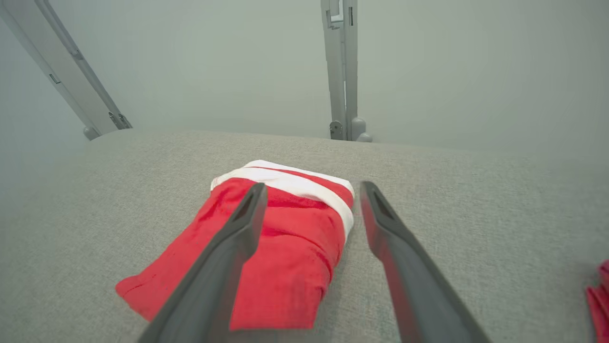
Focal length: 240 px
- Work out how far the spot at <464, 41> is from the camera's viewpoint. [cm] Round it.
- 41 centimetres
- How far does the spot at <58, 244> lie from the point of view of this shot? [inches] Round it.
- 11 inches
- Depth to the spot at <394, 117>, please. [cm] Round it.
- 56 centimetres
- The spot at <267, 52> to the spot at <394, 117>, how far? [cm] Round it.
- 34 centimetres
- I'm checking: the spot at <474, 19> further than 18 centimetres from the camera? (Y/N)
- Y
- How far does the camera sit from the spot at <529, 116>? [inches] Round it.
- 18 inches
